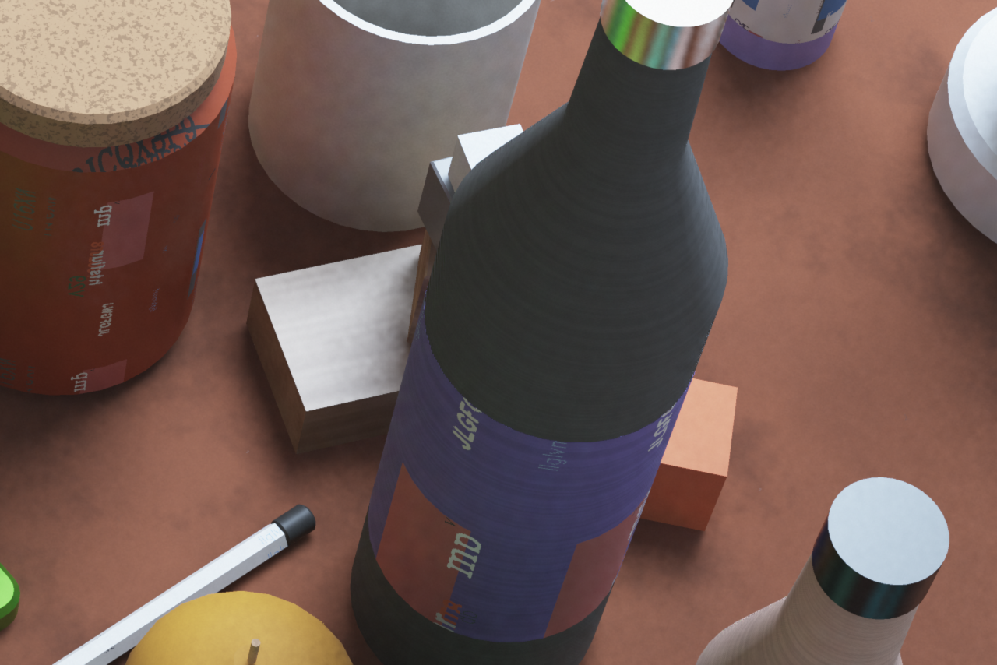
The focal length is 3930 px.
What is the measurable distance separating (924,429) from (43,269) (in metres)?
0.293

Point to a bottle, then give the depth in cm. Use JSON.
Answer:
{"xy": [549, 362], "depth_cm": 101.3}

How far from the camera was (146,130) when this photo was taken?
109.5 cm

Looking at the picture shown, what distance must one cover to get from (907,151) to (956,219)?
3.0 centimetres

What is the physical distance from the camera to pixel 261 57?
48.78 inches

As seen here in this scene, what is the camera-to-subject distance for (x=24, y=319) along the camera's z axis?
1.161m

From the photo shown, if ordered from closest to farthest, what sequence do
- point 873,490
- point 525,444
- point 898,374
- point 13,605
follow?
point 873,490, point 525,444, point 13,605, point 898,374

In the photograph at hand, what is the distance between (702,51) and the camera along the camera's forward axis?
0.944 m

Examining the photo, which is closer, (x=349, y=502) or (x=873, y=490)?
(x=873, y=490)

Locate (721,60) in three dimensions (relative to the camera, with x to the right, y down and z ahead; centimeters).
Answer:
(7.5, -9.1, 131.6)

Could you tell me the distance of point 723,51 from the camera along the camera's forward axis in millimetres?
1319

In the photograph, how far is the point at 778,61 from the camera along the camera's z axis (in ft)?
4.310

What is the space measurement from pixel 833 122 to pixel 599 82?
0.360 m

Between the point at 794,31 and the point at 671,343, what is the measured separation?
1.002 feet

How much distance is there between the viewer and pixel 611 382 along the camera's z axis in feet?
3.344

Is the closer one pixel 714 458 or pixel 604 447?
pixel 604 447

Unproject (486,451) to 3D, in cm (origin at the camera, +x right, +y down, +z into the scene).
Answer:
(-0.3, 3.2, 105.5)

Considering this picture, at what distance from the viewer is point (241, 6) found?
129.5 cm
